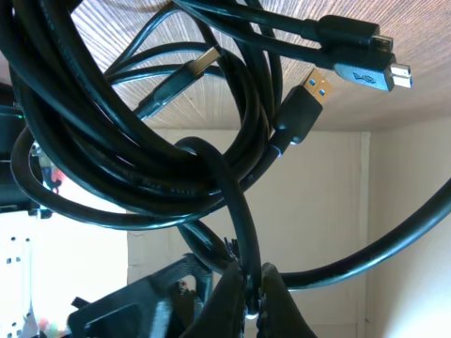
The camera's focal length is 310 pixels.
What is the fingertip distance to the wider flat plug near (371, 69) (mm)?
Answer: 79
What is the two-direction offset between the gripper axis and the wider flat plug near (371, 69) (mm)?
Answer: right 40 / up 58
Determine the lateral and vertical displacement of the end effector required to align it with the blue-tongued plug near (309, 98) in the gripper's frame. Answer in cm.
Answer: right 2.4 / up 4.3
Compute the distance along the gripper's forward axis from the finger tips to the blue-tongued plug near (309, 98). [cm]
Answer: 5.8
